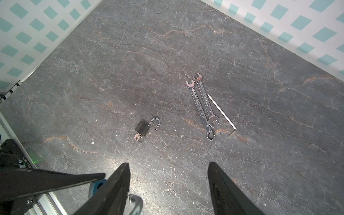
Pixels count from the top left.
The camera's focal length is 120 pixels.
whats the distance to the wrenches at x=199, y=107 from the gripper fingers
(a) 119 mm (b) 251 mm
Answer: b
